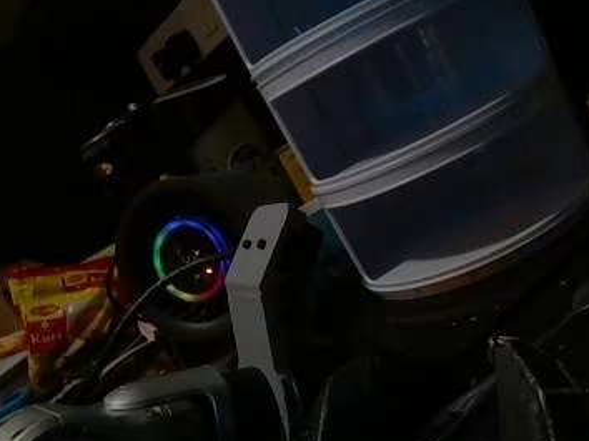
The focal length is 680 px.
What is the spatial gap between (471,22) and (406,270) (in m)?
0.205

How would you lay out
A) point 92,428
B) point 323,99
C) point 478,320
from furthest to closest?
point 323,99
point 478,320
point 92,428

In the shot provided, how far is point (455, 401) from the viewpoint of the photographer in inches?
13.78

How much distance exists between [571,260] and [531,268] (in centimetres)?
3.3

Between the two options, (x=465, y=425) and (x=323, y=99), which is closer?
(x=465, y=425)

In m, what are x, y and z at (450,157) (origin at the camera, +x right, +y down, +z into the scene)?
(0.115, -0.047, 0.485)

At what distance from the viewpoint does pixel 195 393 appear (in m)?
0.323

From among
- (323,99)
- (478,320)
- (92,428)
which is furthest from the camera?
(323,99)

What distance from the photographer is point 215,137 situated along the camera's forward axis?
0.750 m

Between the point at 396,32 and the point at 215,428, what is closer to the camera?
the point at 215,428

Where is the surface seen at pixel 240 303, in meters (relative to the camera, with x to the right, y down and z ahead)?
(-0.027, 0.042, 0.347)

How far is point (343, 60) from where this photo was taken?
498 mm

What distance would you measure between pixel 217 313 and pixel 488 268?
0.737ft

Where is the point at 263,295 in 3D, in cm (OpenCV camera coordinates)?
(-1.5, 3.7, 33.1)

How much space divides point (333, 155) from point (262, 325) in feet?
0.812

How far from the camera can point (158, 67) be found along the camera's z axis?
107.5 cm

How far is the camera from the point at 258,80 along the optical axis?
54.5cm

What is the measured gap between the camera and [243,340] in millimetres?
352

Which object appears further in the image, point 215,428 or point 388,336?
point 388,336

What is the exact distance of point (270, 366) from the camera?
33.5cm

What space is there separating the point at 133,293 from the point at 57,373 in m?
0.442

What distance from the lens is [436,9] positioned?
46.9 centimetres
